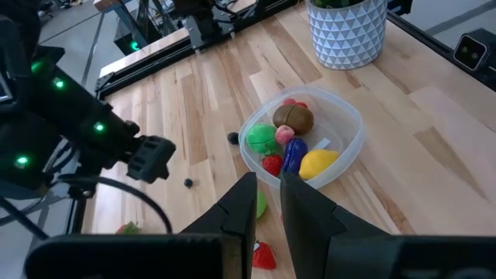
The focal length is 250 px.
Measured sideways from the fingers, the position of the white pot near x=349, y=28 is fifteen centimetres to the right.
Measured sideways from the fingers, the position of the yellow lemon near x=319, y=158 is eight centimetres to the right.
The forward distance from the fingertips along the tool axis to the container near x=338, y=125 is thirty centimetres.
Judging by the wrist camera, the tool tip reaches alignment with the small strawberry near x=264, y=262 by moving down.
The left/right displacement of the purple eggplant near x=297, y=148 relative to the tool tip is six centimetres to the right.
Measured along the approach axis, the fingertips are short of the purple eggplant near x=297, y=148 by twenty-five centimetres.
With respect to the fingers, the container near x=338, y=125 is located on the right.
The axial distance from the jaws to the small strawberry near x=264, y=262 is fifteen centimetres.
